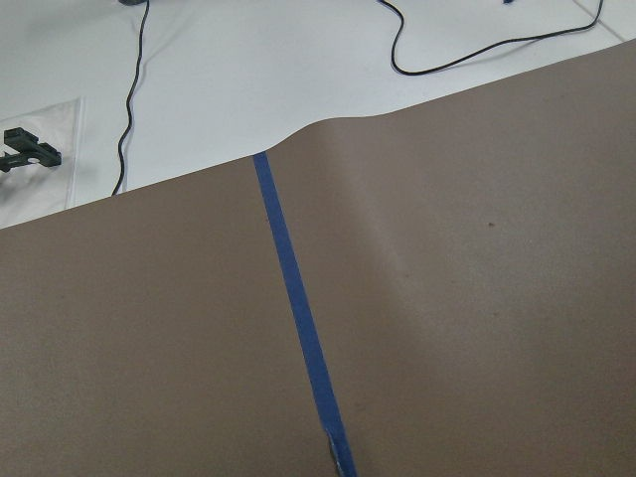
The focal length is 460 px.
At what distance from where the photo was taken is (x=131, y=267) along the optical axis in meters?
0.30

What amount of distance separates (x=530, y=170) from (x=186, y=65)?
1.557 ft

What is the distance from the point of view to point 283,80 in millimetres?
556

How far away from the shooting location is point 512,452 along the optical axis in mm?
205

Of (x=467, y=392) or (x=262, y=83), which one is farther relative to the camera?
(x=262, y=83)

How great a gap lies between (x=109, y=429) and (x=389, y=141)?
246 mm

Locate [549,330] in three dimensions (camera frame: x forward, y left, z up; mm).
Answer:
(233, -116, -45)

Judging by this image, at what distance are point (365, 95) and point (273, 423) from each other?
1.294 ft

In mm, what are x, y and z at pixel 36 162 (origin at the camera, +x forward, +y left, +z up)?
(504, 308, 86)

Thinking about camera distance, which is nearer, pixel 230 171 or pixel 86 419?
pixel 86 419

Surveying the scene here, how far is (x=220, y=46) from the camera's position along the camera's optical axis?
0.62 meters

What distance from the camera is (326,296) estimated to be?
0.26 meters

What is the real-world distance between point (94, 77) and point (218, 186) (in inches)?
16.31

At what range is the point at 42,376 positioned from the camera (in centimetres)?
26.4

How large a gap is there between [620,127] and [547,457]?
0.717 feet

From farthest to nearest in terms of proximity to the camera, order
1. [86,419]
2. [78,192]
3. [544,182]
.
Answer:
[78,192] → [544,182] → [86,419]

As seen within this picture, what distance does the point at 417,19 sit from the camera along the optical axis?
585mm

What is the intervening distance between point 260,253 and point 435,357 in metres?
0.12

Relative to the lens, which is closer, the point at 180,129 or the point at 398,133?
the point at 398,133

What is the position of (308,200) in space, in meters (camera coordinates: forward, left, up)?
(0.306, 0.007, 0.027)

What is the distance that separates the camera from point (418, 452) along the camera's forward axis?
21.1 centimetres

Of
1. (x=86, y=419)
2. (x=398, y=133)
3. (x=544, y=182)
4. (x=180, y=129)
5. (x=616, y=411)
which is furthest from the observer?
(x=180, y=129)

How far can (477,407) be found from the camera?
0.715 feet
